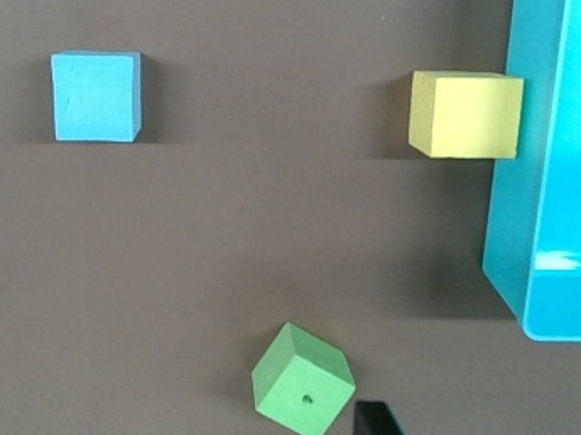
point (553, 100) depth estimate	456 mm.
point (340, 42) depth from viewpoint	525 mm.
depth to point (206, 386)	603 mm.
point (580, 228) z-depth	596 mm.
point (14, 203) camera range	533 mm.
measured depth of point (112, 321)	574 mm.
